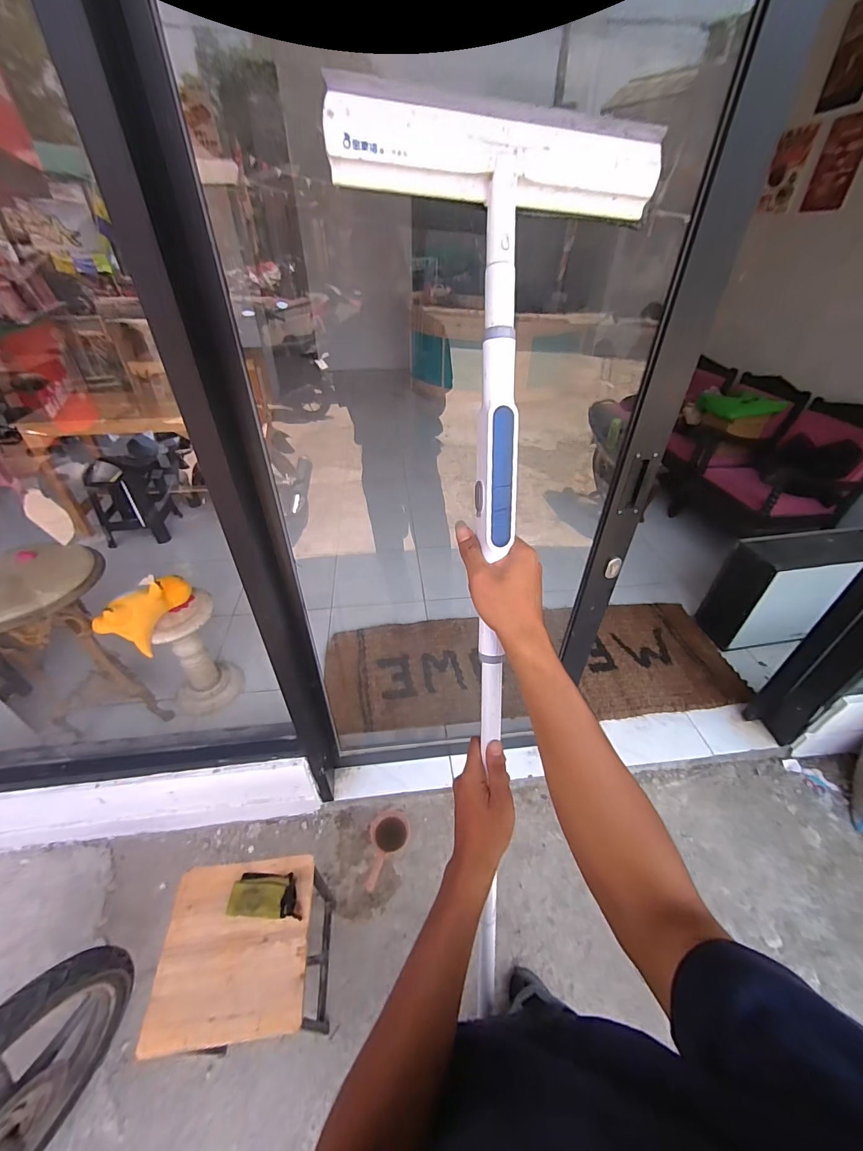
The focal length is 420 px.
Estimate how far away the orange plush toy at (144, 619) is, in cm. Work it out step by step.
Edge pixels: (177, 576), (130, 643)
Physical size ≈ 27.3 cm
Apparent size = √((177 − 130)² + (643 − 576)²) = 82 px
Distance from the camera = focal length × physical size ÷ apparent size = 420 × 27.3 ÷ 82 = 139.8 cm
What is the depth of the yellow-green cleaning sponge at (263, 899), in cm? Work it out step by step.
Edge pixels: (227, 904), (299, 906)
Physical size ≈ 15.7 cm
Apparent size = √((299 − 227)² + (906 − 904)²) = 72 px
Distance from the camera = focal length × physical size ÷ apparent size = 420 × 15.7 ÷ 72 = 91.6 cm
